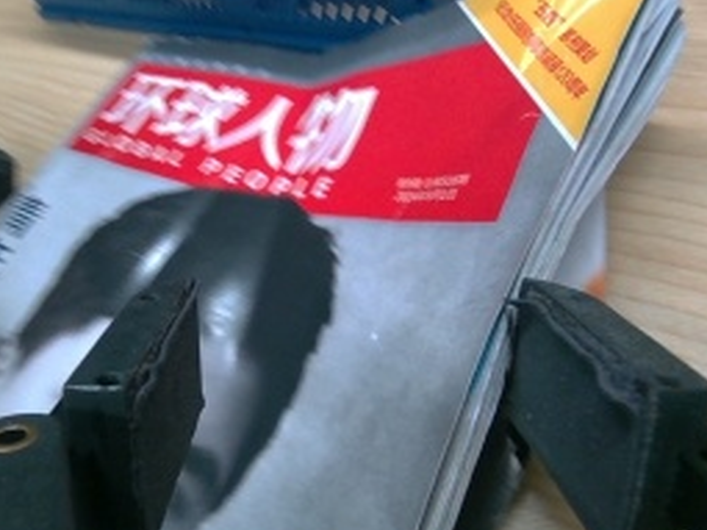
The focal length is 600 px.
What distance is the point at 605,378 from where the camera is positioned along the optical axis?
3.01 inches

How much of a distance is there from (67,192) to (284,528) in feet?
0.493

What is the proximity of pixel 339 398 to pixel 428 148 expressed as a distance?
73 millimetres

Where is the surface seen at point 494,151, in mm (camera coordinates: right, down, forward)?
(32, -26, 141)

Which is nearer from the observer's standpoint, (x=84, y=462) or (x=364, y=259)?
(x=84, y=462)

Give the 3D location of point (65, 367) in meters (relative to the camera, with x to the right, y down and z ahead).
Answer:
(-0.082, 0.029, 0.163)

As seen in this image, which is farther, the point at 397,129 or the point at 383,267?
the point at 397,129

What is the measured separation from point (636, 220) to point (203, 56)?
16.5cm

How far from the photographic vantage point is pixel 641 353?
0.251 feet

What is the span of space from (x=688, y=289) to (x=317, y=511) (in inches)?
3.61

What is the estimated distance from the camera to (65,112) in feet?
0.843

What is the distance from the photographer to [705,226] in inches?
5.58

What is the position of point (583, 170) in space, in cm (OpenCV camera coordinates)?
(4.4, -1.8, 12.2)

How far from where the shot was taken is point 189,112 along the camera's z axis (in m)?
0.213

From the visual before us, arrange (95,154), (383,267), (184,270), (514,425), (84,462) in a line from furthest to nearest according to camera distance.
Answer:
(95,154) → (184,270) → (383,267) → (514,425) → (84,462)

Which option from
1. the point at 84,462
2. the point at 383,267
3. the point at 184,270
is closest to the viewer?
the point at 84,462

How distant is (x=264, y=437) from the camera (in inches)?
4.90

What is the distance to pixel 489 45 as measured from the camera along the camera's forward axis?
0.163 meters

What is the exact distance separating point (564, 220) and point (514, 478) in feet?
0.162

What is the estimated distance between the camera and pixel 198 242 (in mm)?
174

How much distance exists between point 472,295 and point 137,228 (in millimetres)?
116

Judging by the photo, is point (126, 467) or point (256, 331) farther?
point (256, 331)

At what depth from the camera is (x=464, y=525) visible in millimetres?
98
